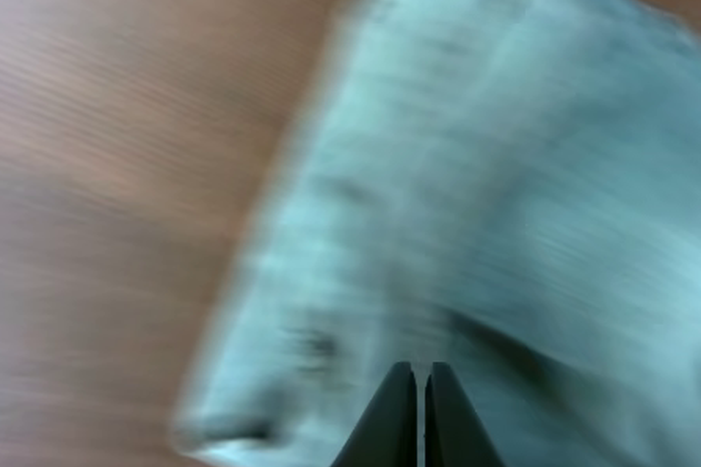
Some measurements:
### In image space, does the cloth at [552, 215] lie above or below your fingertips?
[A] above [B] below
[A]

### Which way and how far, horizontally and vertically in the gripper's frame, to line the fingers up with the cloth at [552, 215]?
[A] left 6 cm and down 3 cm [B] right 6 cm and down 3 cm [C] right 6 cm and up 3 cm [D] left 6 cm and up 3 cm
[B]

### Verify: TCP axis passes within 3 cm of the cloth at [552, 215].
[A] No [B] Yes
[A]

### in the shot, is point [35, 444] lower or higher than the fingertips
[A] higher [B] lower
[B]

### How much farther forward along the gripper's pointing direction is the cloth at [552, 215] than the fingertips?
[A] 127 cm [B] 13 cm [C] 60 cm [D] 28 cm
[B]

